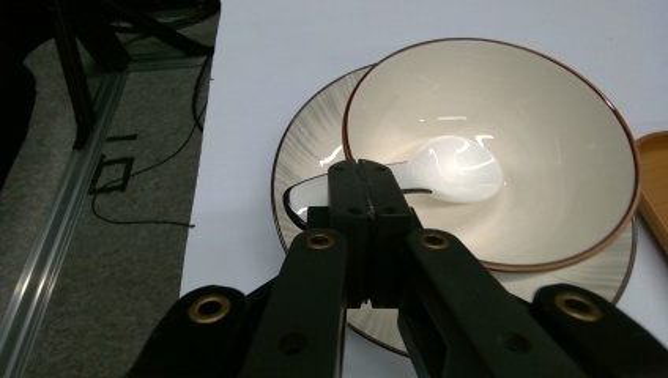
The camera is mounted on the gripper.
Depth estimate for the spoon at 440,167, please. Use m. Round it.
0.18 metres.
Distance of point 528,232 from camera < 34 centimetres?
Yes.
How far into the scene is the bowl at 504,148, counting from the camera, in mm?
183 millimetres.
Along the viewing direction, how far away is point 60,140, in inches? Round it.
44 inches.
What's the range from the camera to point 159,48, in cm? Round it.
131 centimetres.
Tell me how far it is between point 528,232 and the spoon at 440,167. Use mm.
52 millimetres.
